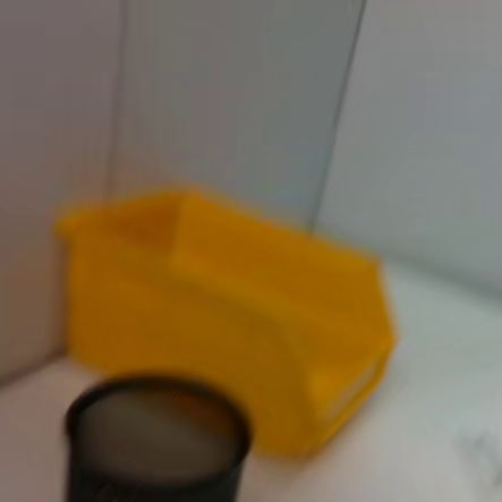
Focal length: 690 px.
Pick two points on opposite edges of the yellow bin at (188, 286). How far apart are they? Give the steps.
Real size ≈ 24.8 cm
Edge pixels: (68, 259), (381, 378)
Size in pixels = √((381 - 68)² + (378 - 259)²) = 335 px
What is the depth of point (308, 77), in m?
0.76
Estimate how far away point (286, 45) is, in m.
0.69
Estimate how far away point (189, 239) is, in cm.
59.7
